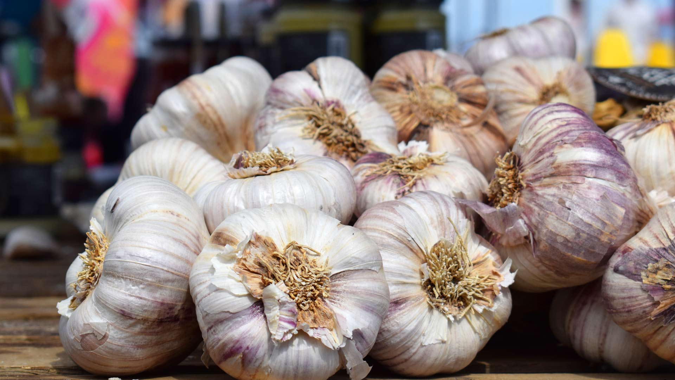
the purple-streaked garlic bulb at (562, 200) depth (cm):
30
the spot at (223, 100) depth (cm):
39
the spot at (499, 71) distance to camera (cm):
40
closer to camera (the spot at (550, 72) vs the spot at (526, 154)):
spot at (526, 154)
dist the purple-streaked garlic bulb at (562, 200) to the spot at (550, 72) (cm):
11
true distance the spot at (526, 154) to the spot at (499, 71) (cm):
9
